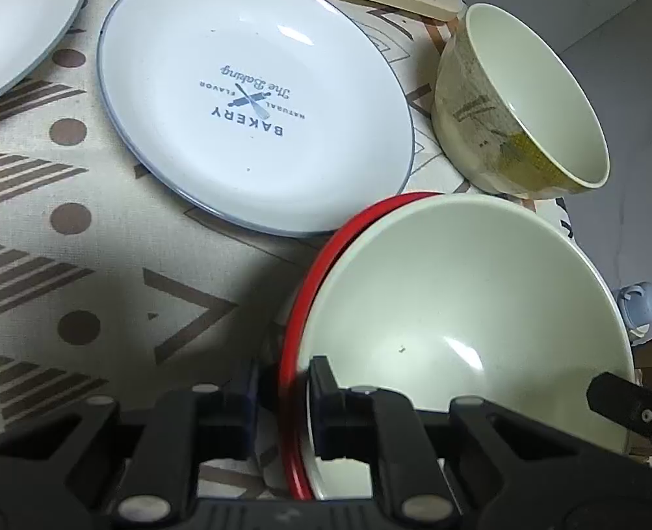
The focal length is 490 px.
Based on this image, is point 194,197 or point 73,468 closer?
point 73,468

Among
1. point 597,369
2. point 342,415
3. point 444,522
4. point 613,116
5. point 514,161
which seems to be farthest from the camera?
point 613,116

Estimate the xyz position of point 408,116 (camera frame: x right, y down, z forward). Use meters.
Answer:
(0.049, -0.085, 0.268)

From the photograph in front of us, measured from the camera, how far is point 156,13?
216mm

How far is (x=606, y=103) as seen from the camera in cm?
81.9

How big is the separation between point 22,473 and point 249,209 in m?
0.172

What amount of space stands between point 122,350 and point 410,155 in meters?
0.176

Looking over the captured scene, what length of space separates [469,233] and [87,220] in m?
0.161

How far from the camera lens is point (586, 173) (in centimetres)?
31.3

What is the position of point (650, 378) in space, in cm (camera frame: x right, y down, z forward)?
(89.6, 31.2, 108.0)

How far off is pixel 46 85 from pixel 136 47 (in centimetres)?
4.9

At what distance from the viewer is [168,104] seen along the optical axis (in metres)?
0.221

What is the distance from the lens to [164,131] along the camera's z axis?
0.706ft

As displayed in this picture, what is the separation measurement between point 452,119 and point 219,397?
9.98 inches

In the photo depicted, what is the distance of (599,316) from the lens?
185mm

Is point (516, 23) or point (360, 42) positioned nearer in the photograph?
point (360, 42)

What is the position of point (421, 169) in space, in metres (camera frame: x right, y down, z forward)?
(0.062, -0.061, 0.302)

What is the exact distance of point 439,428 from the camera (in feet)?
0.317

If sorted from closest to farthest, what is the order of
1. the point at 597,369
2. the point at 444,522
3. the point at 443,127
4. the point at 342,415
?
the point at 444,522
the point at 342,415
the point at 597,369
the point at 443,127

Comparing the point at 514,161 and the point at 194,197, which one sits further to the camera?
the point at 514,161

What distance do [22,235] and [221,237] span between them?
0.302 feet

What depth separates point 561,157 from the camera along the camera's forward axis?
1.126ft

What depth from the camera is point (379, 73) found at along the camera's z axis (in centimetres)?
27.5
